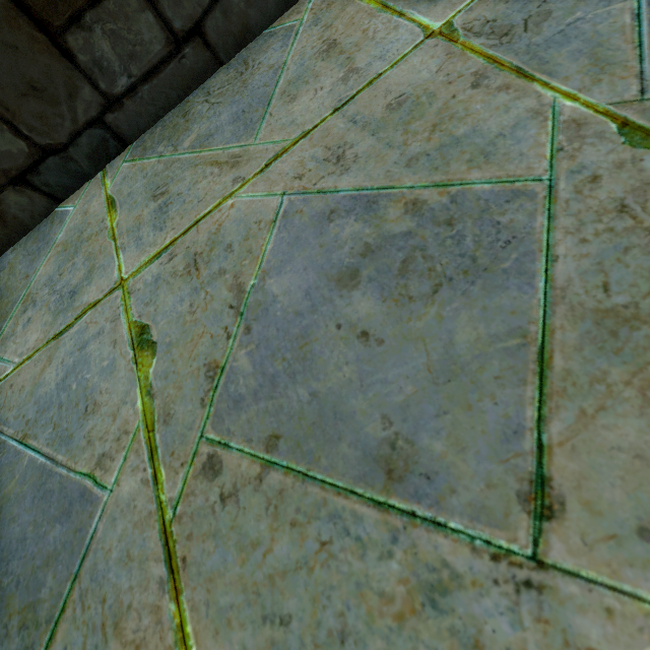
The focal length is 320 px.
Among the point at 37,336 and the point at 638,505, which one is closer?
the point at 638,505

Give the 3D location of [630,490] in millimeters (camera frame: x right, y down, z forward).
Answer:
(411, 222, 438)

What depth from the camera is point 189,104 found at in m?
1.33

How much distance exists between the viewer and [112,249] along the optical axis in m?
1.13

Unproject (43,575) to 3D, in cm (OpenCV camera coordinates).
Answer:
(-63, 56, 73)

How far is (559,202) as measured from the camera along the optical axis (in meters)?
0.62

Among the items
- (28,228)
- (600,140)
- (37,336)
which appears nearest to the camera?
(600,140)

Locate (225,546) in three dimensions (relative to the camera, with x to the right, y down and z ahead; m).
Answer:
(-0.18, 0.41, 0.61)

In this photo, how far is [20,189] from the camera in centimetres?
131

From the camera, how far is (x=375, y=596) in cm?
50

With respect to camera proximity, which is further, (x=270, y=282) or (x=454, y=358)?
(x=270, y=282)

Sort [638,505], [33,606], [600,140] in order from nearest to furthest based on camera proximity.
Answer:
[638,505] → [600,140] → [33,606]

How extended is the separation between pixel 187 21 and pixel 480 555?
1773mm

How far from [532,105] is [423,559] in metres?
0.93

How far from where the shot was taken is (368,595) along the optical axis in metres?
0.50

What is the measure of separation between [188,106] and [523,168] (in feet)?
4.24

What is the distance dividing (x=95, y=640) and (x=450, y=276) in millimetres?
990

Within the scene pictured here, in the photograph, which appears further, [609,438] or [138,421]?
[138,421]

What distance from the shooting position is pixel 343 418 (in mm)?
615

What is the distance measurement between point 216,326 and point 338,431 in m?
0.41

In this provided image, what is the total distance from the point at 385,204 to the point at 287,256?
0.27m

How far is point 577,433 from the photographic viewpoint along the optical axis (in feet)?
1.58

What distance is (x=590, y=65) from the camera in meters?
0.71
